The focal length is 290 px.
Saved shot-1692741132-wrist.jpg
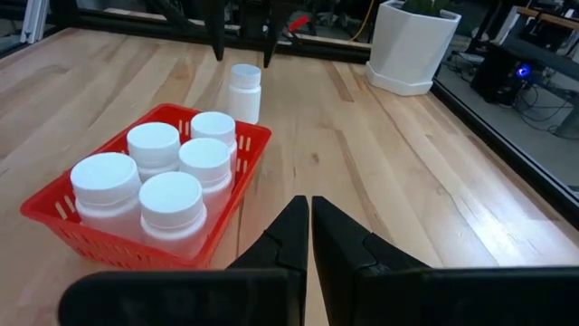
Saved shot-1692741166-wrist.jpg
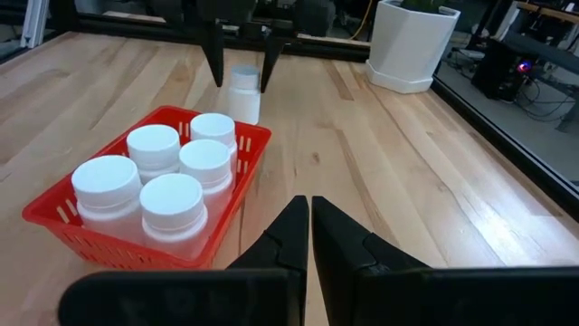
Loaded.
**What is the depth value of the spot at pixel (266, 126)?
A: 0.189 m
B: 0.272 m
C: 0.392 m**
C

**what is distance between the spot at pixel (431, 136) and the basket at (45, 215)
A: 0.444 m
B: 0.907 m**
A

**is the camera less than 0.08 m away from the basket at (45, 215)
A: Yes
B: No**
B

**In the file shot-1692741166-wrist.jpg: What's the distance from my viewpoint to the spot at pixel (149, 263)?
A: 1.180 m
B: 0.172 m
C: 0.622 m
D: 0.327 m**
B

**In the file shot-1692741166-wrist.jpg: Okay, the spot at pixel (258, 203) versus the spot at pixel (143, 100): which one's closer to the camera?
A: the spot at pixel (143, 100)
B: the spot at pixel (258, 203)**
B

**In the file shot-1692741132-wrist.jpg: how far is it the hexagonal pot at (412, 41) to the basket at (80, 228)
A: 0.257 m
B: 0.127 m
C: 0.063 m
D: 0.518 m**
D

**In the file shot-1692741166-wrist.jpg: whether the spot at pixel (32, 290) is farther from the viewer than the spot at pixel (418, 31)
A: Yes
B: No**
B

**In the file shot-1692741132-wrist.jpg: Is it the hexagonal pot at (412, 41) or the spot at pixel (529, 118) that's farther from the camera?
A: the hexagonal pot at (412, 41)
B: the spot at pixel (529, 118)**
B

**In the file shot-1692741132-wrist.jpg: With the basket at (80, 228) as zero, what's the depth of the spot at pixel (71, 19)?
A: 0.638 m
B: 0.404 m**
B

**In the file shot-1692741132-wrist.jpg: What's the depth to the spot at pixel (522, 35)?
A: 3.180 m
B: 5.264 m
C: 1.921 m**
A

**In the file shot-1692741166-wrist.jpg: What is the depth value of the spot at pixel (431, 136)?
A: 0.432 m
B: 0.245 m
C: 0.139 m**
A

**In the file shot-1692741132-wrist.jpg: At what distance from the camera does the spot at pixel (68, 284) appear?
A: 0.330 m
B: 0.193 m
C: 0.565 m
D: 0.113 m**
B

